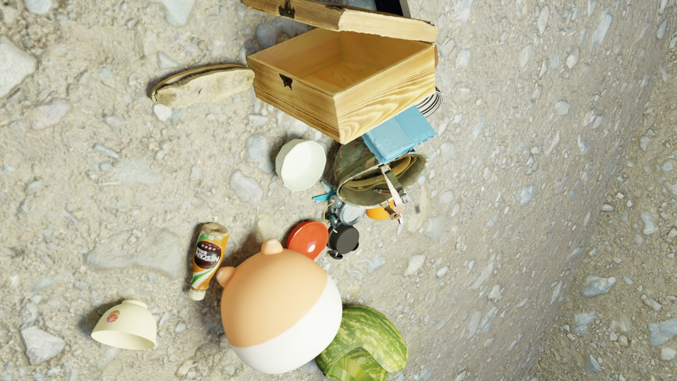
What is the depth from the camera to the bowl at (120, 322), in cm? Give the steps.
Opposite edges: (91, 333), (156, 333)
Actual size across the view: about 12.8 cm
Apparent size = 156 - 91 = 65 px
Focal length: about 490 px
Depth = focal length * actual size / apparent size = 490 * 12.8 / 65 = 96.5 cm
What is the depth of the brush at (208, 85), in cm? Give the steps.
Opposite edges: (149, 95), (254, 74)
Actual size across the view: about 19.1 cm
Apparent size = sqrt((254 - 149)^2 + (95 - 74)^2) = 107 px
Depth = focal length * actual size / apparent size = 490 * 19.1 / 107 = 87.5 cm
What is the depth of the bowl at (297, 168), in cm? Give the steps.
Opposite edges: (300, 139), (300, 190)
Actual size across the view: about 11.3 cm
Apparent size = 190 - 139 = 51 px
Depth = focal length * actual size / apparent size = 490 * 11.3 / 51 = 108.6 cm
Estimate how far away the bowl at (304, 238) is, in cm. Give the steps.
Opposite edges: (291, 230), (326, 246)
Actual size across the view: about 9.3 cm
Apparent size = sqrt((326 - 291)^2 + (246 - 230)^2) = 38 px
Depth = focal length * actual size / apparent size = 490 * 9.3 / 38 = 119.9 cm
